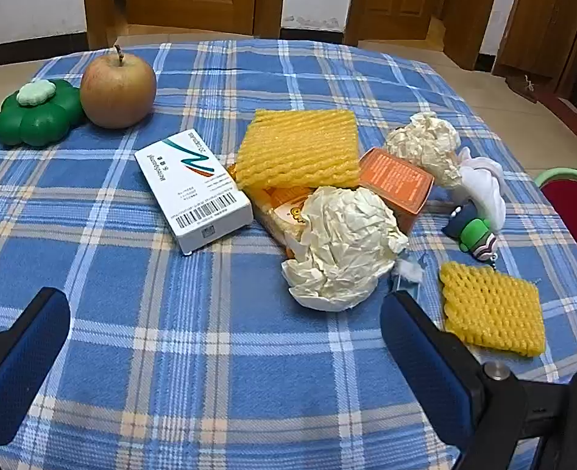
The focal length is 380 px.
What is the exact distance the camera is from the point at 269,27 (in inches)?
66.87

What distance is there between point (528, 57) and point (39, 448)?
117.00 inches

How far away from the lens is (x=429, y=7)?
7.054ft

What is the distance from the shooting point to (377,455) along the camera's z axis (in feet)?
0.526

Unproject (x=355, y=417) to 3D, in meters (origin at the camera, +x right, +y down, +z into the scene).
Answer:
(0.037, 0.093, 0.173)

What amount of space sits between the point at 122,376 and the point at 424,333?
144 millimetres

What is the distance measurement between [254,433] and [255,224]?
13.3 cm

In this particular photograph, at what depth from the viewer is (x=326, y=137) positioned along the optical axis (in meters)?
0.236

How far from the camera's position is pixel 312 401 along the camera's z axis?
0.576 ft

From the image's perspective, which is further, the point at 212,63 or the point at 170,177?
the point at 212,63

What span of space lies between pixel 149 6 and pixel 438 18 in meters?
2.325

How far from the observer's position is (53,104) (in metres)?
0.265

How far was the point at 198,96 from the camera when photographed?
34.2cm

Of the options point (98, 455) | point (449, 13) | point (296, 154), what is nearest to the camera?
point (98, 455)

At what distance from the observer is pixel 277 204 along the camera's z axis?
0.230 m

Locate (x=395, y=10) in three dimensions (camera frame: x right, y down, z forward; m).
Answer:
(0.753, -1.400, 2.041)

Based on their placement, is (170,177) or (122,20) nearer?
(170,177)
